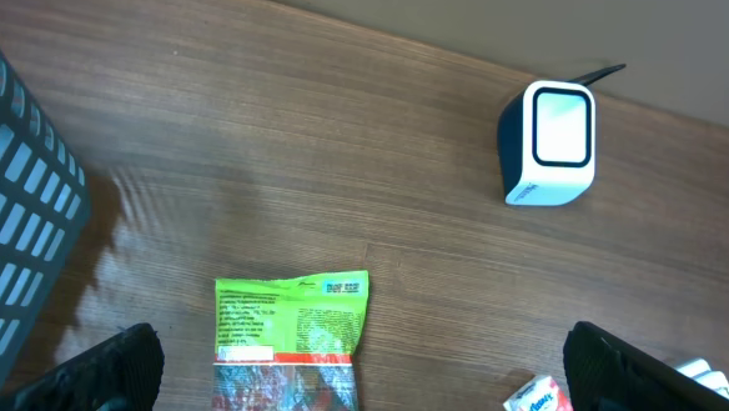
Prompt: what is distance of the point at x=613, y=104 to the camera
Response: 22.1in

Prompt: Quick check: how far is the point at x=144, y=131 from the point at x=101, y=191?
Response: 3.0in

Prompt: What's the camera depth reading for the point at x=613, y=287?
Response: 18.4in

